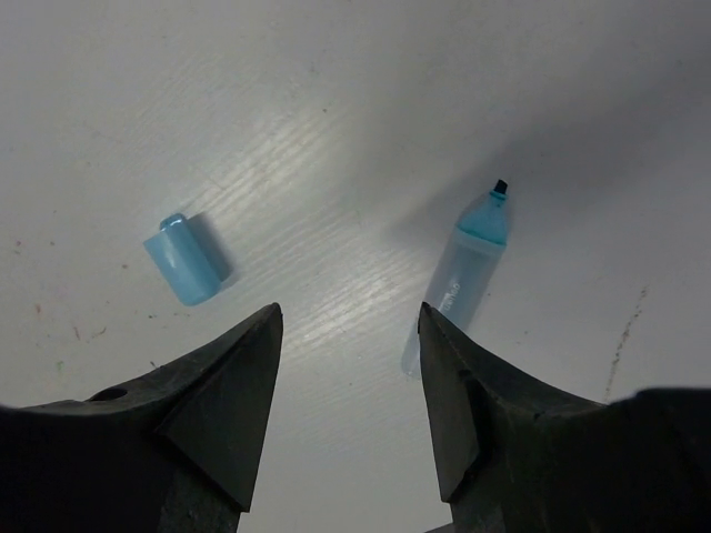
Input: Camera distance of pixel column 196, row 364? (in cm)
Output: 9.5 cm.
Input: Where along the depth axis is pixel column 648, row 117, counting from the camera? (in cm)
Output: 17.2 cm.
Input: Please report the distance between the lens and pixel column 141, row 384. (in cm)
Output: 8.4 cm.
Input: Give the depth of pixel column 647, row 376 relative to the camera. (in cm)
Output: 20.9 cm.
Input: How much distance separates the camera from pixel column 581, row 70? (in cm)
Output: 17.0 cm.
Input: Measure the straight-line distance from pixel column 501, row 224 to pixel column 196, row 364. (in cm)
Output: 13.9 cm.
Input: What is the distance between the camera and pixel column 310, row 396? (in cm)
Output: 24.8 cm.
